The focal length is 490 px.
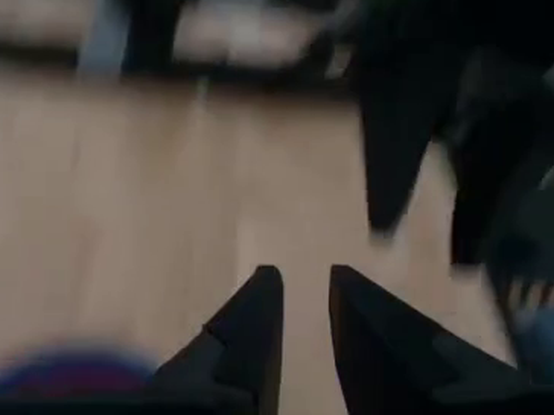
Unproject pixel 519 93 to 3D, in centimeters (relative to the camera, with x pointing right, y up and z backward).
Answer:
(9.5, 4.5, -19.3)

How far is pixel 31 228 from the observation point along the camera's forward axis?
426 mm

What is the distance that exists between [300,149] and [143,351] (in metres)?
0.271

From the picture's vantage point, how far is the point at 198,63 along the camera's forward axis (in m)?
0.578

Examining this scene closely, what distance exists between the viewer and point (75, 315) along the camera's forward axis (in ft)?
1.268

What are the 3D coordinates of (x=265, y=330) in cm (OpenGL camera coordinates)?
(-0.2, -1.8, -7.4)

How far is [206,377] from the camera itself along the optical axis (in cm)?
6.0

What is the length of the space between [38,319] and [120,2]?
34.4 centimetres

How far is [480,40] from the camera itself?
0.574 ft

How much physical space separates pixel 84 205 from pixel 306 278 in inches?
8.41

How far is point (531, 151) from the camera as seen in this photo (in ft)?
0.615

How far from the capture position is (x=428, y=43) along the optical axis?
0.169 meters

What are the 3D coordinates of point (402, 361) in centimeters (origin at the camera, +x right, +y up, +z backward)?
(1.7, -2.0, -6.6)

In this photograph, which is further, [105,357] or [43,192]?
[43,192]

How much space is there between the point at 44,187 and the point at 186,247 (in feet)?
0.479

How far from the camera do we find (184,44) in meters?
0.592

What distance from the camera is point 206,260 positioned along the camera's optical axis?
43.8cm

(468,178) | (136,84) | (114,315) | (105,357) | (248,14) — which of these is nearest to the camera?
(468,178)

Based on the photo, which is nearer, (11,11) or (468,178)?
(468,178)

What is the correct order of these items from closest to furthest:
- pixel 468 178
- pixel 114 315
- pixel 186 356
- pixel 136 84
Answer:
pixel 186 356 → pixel 468 178 → pixel 114 315 → pixel 136 84

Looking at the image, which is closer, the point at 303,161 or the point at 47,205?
the point at 47,205

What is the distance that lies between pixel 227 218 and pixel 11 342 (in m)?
0.207

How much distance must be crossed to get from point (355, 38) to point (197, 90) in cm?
40.2
